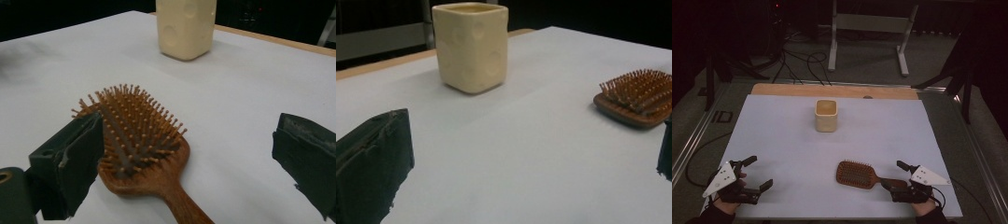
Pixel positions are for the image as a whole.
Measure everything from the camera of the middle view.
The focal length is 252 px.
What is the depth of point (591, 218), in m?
0.187
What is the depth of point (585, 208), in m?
0.195
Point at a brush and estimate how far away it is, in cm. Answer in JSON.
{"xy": [642, 95], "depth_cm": 30.4}
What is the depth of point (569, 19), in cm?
140.3
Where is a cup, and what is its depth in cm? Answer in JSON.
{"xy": [472, 45], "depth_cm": 31.5}
